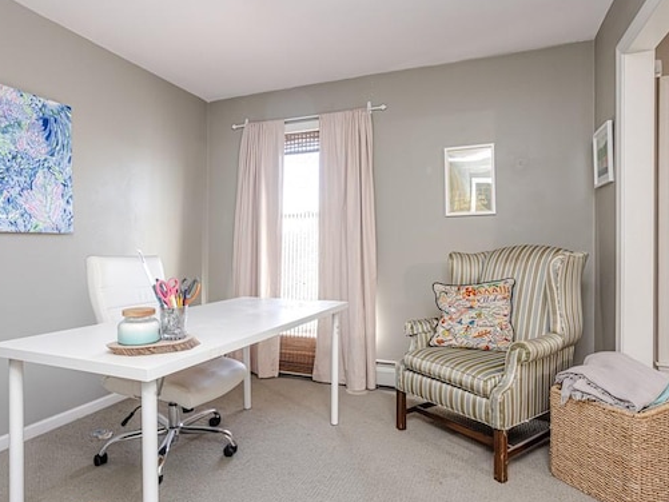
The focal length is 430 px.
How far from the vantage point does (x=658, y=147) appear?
8.93 feet

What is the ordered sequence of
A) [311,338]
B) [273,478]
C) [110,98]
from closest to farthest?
1. [273,478]
2. [110,98]
3. [311,338]

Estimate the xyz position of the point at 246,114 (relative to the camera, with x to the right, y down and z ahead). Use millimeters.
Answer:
(-792, -1225, 3849)

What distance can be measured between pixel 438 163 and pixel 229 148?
1.90 metres

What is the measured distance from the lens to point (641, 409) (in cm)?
170

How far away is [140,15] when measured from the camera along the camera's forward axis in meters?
2.50

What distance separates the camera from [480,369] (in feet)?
6.92

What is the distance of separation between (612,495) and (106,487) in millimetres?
2134

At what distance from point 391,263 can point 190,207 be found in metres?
1.83

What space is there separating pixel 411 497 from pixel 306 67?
289 centimetres

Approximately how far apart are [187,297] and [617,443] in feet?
5.82

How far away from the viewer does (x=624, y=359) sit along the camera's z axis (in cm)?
193

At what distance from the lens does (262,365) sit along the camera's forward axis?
3.58m

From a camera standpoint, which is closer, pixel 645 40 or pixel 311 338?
pixel 645 40

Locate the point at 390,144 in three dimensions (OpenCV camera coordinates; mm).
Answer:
(437, -830, 3378)

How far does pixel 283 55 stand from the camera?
3064mm

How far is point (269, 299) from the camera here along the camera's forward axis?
2.73 m

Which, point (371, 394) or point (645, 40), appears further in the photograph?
point (371, 394)

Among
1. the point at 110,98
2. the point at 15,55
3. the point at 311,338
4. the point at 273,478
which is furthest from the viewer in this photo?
the point at 311,338

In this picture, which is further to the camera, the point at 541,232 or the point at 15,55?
the point at 541,232

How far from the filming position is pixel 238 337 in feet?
5.10

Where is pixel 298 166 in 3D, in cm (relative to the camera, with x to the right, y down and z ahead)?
(-31, -73, 370)

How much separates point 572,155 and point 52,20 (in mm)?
3374
